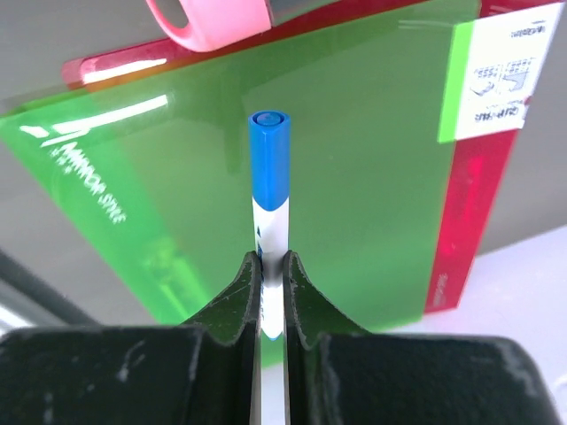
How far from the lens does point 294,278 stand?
0.113 m

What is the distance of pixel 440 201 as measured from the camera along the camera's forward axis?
0.257 m

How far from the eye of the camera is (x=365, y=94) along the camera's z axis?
0.622 ft

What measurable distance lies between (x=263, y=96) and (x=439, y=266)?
232 mm

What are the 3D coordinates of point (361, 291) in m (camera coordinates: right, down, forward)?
(0.071, 0.070, 0.317)

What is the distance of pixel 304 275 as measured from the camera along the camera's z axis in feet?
0.389

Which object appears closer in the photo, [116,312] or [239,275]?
[239,275]

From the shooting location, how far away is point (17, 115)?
15.4 centimetres

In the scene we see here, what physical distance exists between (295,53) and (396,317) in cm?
29.3

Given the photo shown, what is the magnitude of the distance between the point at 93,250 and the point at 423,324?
33.1 cm

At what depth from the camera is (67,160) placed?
17.2 cm

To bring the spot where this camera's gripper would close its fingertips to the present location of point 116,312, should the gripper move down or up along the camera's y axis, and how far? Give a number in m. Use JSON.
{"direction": "down", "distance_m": 0.060}

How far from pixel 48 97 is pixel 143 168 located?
53mm

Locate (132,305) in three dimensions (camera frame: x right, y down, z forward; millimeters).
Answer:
(-123, 73, 281)

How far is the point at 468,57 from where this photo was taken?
0.604ft

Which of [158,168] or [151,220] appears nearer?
[158,168]

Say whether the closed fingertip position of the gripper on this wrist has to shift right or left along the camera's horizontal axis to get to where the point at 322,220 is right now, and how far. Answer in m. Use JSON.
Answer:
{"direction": "right", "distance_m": 0.032}

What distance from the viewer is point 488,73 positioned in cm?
19.2

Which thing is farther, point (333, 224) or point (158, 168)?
point (333, 224)

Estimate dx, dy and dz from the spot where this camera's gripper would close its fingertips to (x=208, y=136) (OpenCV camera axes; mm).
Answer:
(-37, -63, 39)

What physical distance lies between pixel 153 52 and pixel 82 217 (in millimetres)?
100

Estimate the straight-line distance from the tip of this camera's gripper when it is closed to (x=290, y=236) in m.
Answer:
0.104

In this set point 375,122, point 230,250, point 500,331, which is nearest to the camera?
point 375,122

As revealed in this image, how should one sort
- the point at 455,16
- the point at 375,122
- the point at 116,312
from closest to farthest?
1. the point at 455,16
2. the point at 375,122
3. the point at 116,312

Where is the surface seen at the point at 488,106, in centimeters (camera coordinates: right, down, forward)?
(12.3, -6.5, 20.6)

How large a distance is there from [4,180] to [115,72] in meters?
0.091

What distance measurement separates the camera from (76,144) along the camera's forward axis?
0.169m
